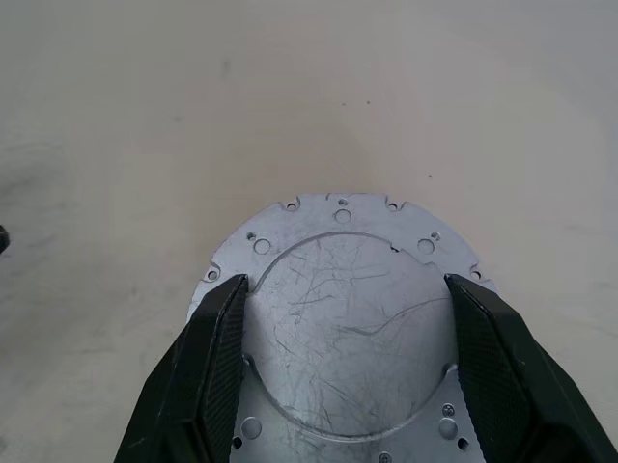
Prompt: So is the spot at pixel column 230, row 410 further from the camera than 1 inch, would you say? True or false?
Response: true

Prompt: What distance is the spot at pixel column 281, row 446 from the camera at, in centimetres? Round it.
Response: roughly 9 centimetres

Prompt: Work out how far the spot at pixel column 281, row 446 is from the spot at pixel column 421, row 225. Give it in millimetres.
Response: roughly 71 millimetres

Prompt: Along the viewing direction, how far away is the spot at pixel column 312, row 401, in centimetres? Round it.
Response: roughly 9 centimetres

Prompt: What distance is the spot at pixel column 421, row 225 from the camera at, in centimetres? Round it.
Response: roughly 11 centimetres

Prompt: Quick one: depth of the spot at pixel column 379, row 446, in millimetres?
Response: roughly 85 millimetres

